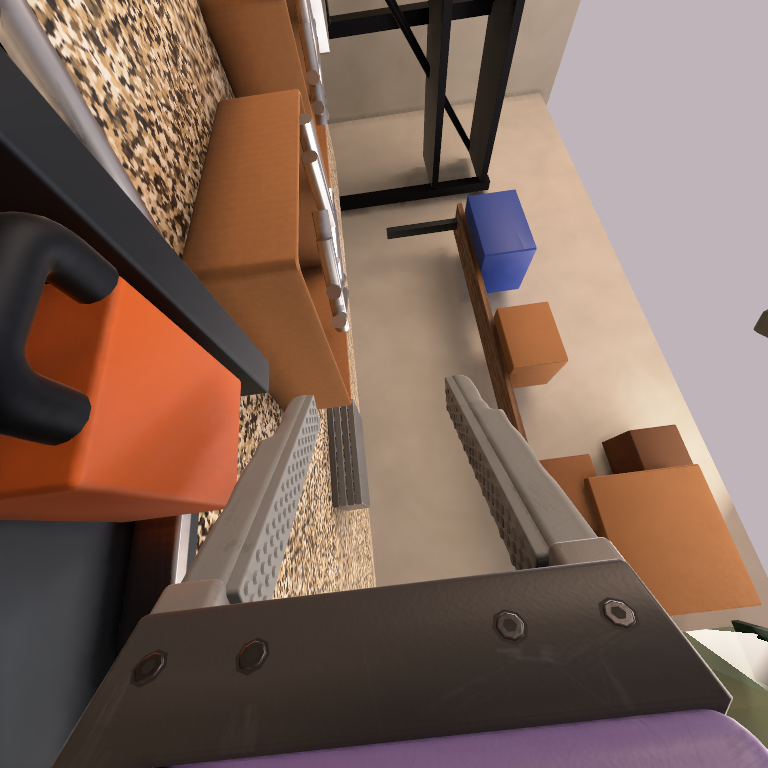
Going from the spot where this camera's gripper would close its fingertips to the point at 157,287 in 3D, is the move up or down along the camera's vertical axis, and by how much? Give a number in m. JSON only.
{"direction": "up", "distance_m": 0.043}

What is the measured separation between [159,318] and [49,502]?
0.059 metres

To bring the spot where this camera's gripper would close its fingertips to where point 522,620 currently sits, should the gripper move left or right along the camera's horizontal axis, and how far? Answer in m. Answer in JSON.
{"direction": "right", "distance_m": 0.021}

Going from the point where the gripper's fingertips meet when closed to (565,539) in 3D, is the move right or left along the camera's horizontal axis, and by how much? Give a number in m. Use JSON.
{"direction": "right", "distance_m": 0.039}

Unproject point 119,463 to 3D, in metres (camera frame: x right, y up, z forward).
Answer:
(-0.068, -0.020, 0.091)

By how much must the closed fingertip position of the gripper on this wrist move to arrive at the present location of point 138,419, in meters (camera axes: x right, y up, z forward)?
(-0.068, -0.002, -0.068)

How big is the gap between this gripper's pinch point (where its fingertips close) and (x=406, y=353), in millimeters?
2039

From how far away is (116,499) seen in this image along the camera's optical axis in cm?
9.6

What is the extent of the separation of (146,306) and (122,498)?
0.057m

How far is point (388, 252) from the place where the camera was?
250.1 cm

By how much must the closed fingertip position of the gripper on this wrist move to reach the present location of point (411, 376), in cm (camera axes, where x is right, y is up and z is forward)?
(16.7, 5.3, 196.4)

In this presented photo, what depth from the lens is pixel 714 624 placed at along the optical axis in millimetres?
1582

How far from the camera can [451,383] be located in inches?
6.13

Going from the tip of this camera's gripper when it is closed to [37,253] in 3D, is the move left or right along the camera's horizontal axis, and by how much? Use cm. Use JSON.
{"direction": "left", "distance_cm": 6.3}

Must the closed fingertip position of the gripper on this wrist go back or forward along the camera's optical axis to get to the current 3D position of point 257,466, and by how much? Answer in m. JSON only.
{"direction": "back", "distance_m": 0.054}

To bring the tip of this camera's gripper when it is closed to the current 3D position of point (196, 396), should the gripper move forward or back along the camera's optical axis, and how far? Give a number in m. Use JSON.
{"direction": "back", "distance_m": 0.037}

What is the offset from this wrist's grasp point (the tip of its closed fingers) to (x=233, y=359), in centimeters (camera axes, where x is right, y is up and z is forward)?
(-7.5, 2.1, 1.3)

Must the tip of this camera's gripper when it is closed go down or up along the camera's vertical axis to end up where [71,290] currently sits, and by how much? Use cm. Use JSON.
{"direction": "up", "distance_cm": 2.9}

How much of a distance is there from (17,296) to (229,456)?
100 millimetres

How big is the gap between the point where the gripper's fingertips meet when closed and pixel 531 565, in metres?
0.103
